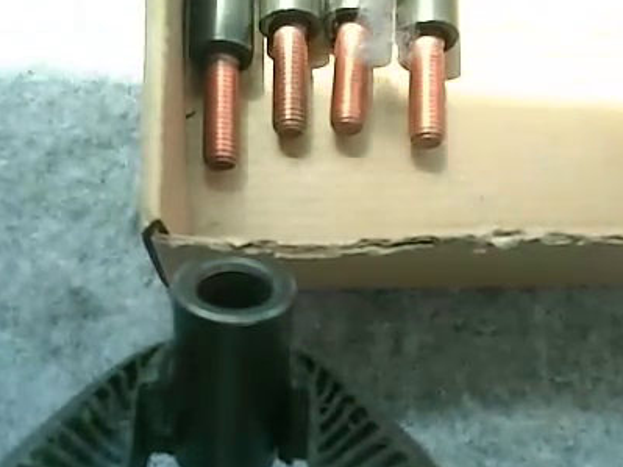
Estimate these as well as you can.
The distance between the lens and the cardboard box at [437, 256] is 15 centimeters.
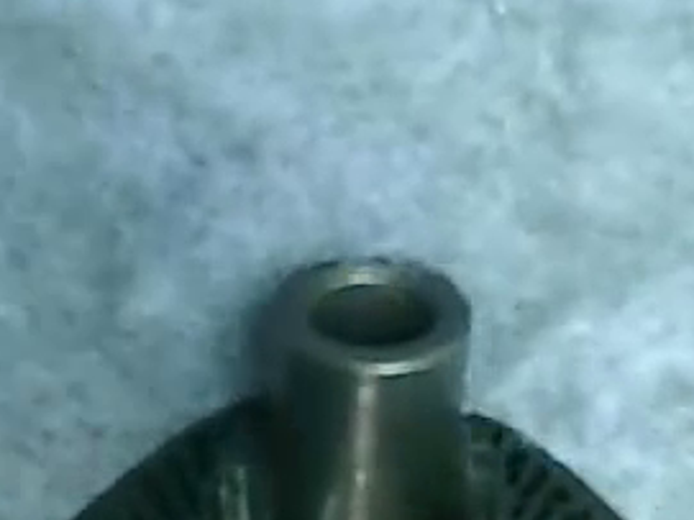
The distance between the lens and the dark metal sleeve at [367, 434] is 10 centimeters.
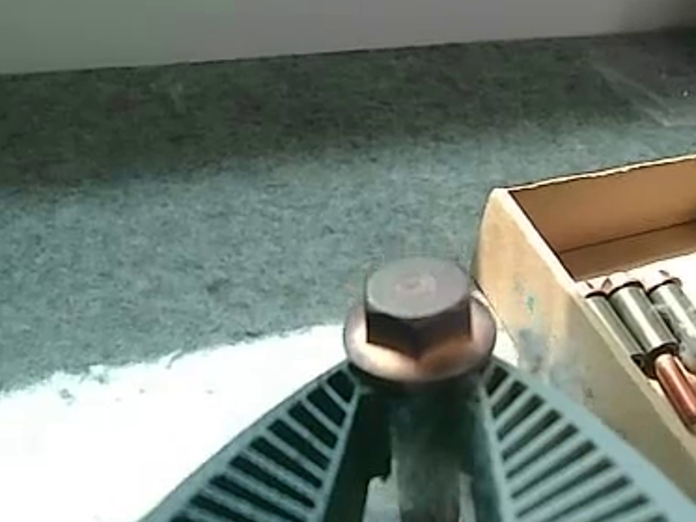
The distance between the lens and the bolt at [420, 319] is 11 centimeters.
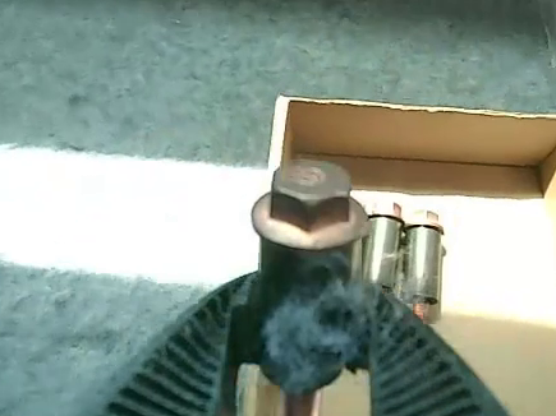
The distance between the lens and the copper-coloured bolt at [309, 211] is 10 centimeters.
